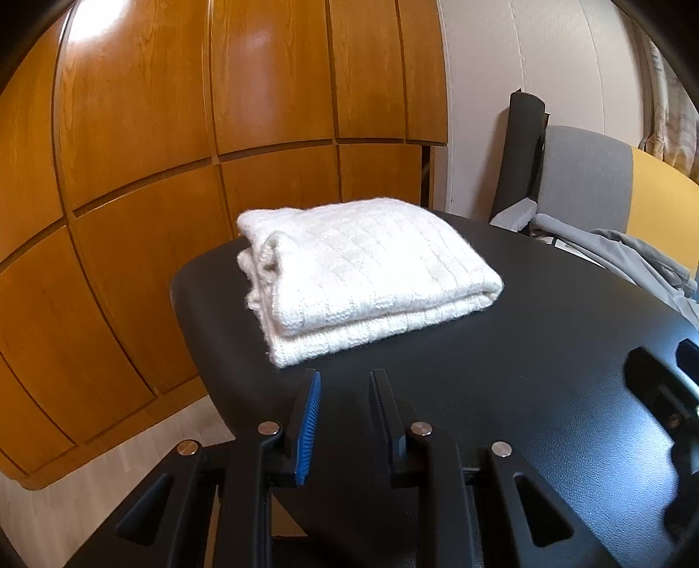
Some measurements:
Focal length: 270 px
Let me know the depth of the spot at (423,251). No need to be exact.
23 cm or so.
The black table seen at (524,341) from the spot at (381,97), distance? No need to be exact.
Estimated: 89 cm.
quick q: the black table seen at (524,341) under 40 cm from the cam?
Yes
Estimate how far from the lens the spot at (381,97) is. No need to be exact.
I'd estimate 71 cm.
